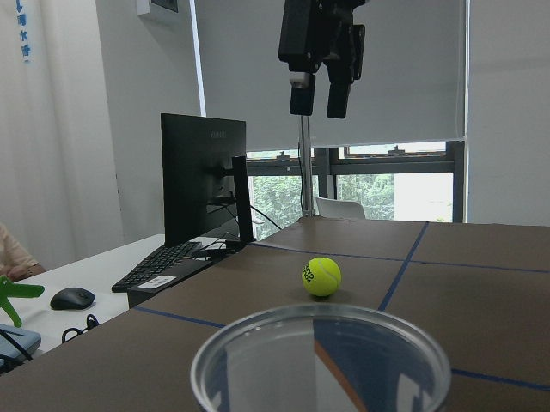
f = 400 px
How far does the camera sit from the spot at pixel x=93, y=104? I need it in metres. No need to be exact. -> Looks like 2.1 m.
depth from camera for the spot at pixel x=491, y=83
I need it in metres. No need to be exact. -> Somewhere near 2.0 m.
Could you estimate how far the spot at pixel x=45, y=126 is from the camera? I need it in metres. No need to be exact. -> The spot at pixel x=45, y=126 sits about 2.2 m away.
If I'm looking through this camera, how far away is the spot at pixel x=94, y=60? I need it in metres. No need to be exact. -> It's about 2.1 m away.
